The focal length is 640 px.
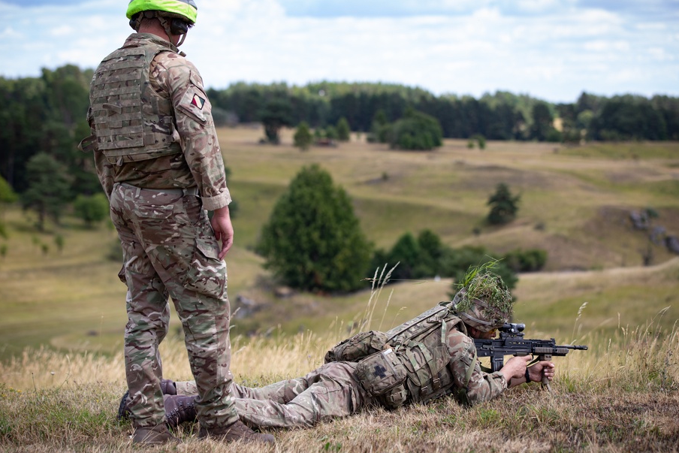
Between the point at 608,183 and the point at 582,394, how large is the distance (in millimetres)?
74293

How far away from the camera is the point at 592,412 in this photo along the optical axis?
4.44 meters

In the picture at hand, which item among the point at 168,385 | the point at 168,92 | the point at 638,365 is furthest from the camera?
the point at 638,365

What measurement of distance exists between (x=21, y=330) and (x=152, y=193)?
33083 millimetres

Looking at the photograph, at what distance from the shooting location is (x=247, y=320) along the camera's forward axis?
40.5 meters

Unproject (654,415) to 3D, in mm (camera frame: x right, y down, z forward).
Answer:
(2139, 1280, 4321)

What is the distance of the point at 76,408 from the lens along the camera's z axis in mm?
4871

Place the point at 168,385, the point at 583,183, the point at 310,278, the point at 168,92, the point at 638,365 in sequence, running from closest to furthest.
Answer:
1. the point at 168,92
2. the point at 168,385
3. the point at 638,365
4. the point at 310,278
5. the point at 583,183

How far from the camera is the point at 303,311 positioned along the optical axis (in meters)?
43.2

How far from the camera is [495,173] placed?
251ft

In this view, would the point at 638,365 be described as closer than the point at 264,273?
Yes

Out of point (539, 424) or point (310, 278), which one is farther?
point (310, 278)

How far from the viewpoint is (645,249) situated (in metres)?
55.3

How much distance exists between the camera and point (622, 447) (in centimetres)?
377

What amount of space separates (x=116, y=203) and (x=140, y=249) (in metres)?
0.33

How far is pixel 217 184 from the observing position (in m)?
3.91

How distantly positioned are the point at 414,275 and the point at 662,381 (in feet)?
148

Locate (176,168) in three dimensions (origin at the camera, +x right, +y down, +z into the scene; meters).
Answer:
(-1.01, -0.36, 3.98)

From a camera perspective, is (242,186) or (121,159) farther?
(242,186)

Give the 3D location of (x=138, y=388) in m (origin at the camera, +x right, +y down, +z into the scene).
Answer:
(-1.32, 1.06, 4.21)

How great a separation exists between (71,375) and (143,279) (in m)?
3.04

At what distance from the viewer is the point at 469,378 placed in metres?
4.71

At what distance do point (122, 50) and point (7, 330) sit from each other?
3330 centimetres
